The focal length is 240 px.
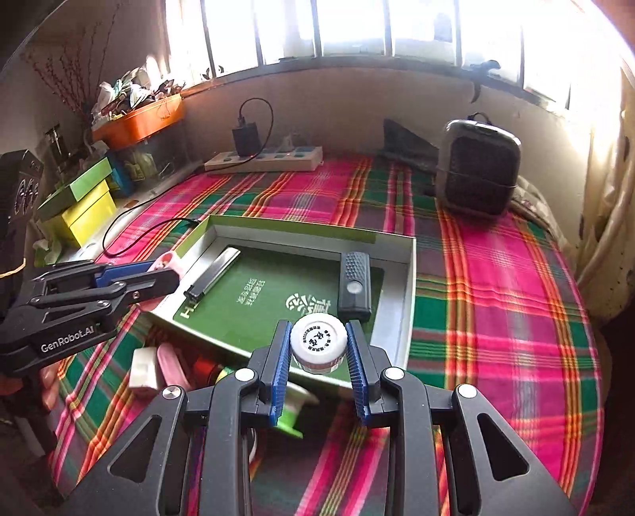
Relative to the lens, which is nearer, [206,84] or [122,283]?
[122,283]

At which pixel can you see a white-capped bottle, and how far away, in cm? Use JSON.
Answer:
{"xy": [318, 342], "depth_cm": 10.4}

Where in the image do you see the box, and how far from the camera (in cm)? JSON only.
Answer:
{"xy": [411, 302], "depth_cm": 16.9}

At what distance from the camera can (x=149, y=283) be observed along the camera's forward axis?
0.427 ft

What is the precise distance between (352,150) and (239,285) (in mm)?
389

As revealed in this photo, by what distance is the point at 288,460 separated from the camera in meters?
0.126

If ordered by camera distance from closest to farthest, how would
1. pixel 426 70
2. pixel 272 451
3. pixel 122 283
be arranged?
pixel 122 283 → pixel 272 451 → pixel 426 70

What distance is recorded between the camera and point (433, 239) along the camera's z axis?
268 millimetres

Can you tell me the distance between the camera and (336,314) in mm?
205

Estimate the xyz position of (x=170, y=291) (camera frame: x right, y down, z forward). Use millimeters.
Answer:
(-100, 17, 147)

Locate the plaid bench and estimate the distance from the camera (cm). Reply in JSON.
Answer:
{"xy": [496, 278], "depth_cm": 21.5}

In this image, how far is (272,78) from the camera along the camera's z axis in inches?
15.93

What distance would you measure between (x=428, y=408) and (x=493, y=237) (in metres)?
0.302

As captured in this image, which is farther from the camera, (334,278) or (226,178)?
(226,178)

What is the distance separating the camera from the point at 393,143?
423mm

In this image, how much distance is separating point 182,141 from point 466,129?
665mm

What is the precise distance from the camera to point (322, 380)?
0.441ft

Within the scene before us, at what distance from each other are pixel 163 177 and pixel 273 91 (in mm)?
352

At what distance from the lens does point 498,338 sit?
0.551 ft

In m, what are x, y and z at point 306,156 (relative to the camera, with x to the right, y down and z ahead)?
(-0.017, -0.201, 0.415)
